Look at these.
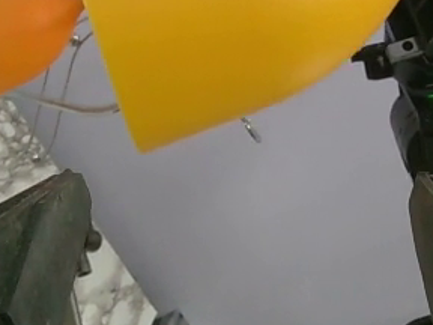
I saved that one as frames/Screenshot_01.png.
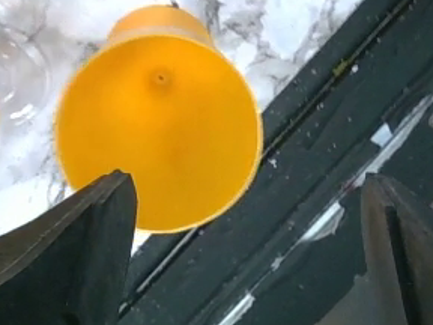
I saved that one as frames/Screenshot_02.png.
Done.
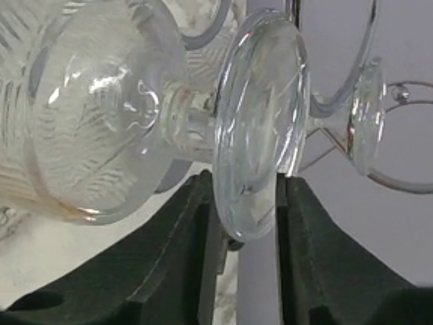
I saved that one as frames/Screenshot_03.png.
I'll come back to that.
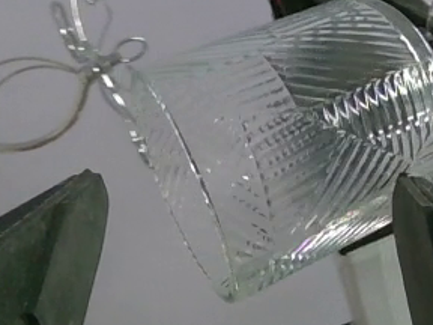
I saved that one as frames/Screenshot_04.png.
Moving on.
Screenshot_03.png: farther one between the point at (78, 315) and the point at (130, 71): The point at (130, 71)
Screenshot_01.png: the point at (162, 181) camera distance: 86.9 centimetres
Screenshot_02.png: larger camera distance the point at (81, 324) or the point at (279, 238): The point at (279, 238)
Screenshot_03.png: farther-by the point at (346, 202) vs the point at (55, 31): 62.4 centimetres
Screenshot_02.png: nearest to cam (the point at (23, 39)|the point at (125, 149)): The point at (125, 149)
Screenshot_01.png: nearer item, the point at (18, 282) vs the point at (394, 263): The point at (18, 282)
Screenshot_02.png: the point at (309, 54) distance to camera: 40.1 centimetres
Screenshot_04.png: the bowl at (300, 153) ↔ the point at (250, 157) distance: 1.2 centimetres
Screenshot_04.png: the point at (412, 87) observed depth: 14.2 centimetres
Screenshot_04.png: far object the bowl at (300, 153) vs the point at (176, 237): The point at (176, 237)
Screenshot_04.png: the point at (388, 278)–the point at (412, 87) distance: 34.5 centimetres
